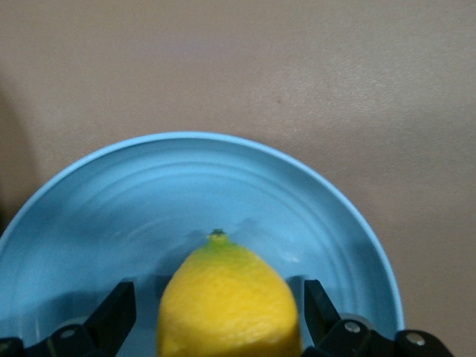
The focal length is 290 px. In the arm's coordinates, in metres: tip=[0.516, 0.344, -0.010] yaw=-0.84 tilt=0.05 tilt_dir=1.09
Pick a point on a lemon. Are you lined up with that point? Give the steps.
Lemon: at (229, 303)
Spot straight below the gripper: (220, 284)
Offset right in the picture ≈ 0.008 m
Offset up in the picture ≈ 0.018 m (measured parallel to the ground, though from here the point appears below the landing spot)
Picture right, in the arm's axes = (cos(yaw), sin(yaw)) = (cos(-0.84), sin(-0.84)) = (0.667, -0.745)
Picture up, in the arm's axes = (-sin(yaw), cos(yaw)) = (0.745, 0.667)
Move = offset right * picture right + offset up * picture up = 0.008 * (0.667, -0.745) + 0.018 * (0.745, 0.667) = (0.019, 0.006) m
Target = tip + move = (0.516, 0.344) + (0.019, 0.006) = (0.535, 0.350) m
Distance to move = sqrt(0.019^2 + 0.006^2) = 0.01992 m
Lined up (within 0.02 m)? 0.01992 < 0.02, so yes
